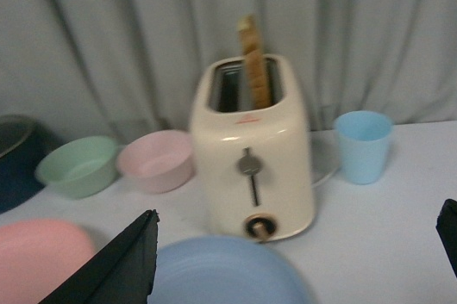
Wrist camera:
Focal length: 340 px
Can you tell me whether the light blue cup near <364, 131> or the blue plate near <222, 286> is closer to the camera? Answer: The blue plate.
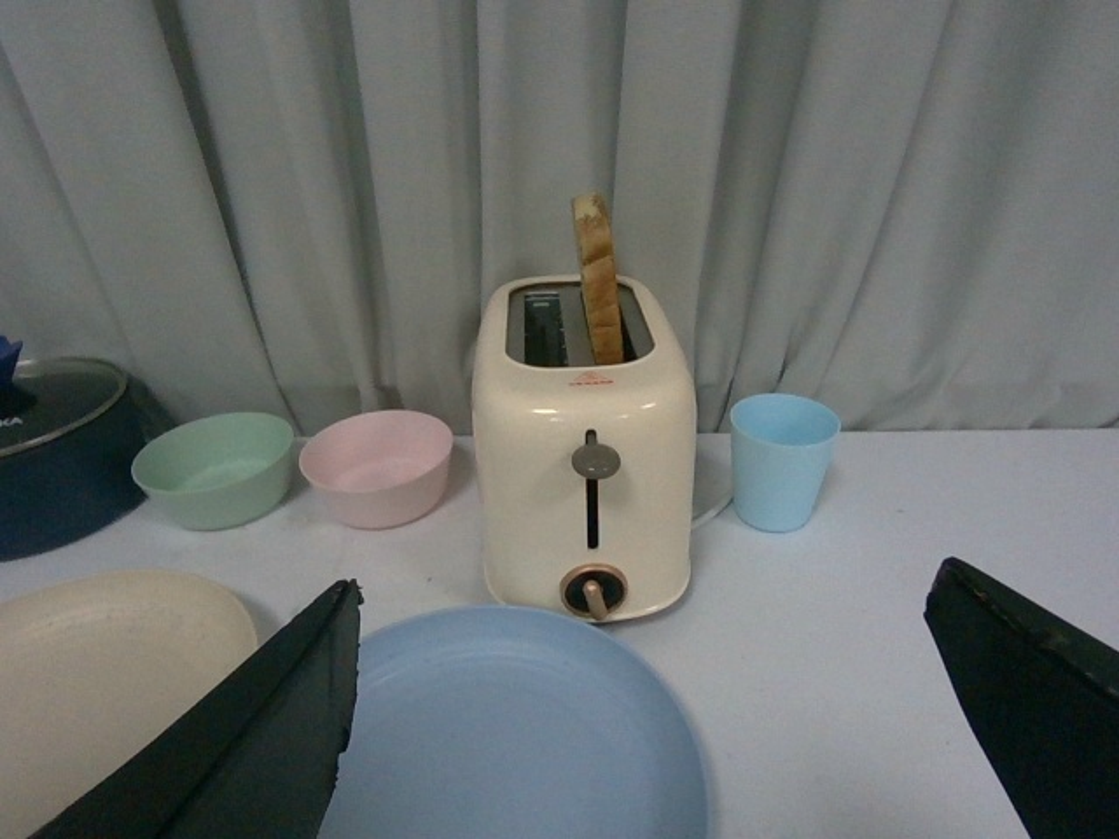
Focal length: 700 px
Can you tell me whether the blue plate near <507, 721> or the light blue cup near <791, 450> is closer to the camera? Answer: The blue plate.
